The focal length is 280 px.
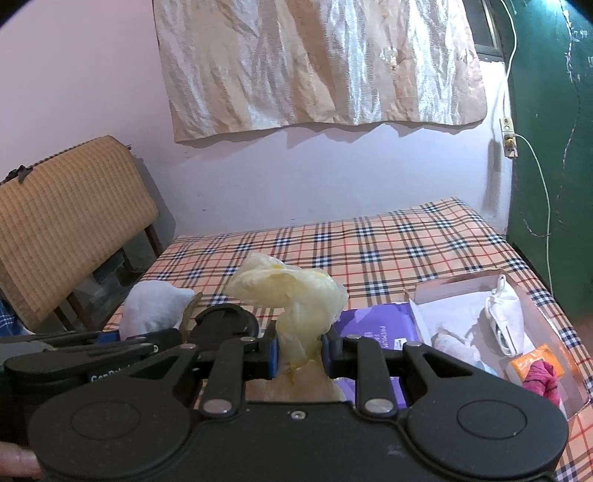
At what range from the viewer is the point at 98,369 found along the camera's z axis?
93 millimetres

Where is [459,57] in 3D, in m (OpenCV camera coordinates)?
(0.602, -0.764, 0.693)

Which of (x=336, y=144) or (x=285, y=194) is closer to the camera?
(x=336, y=144)

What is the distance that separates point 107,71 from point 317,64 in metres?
1.001

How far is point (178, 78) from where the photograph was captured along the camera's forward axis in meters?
0.820

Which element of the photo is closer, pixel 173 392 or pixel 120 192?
pixel 173 392

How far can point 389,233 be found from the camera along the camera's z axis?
1.960 ft

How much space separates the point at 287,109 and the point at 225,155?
1.049 feet

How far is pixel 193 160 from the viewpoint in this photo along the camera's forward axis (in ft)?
3.554

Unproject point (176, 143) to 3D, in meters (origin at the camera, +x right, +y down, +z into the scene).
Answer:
(-0.539, -0.511, 1.047)

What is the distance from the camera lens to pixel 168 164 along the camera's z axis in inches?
43.49

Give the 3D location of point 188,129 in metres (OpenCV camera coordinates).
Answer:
(-0.441, -0.521, 0.948)

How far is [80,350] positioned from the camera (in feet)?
0.336

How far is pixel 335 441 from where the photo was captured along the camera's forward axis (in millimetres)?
46

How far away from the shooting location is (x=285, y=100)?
2.989 feet

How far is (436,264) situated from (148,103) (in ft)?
4.103

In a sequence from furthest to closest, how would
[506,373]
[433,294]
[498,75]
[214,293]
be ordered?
[498,75] > [214,293] > [433,294] > [506,373]

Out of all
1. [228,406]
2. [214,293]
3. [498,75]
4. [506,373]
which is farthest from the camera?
[498,75]

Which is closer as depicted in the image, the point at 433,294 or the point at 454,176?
the point at 433,294

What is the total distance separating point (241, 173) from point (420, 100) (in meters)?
0.774

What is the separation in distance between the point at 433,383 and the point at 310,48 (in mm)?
1069

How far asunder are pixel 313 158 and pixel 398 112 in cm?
38.2

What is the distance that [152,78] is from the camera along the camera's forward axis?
870 millimetres
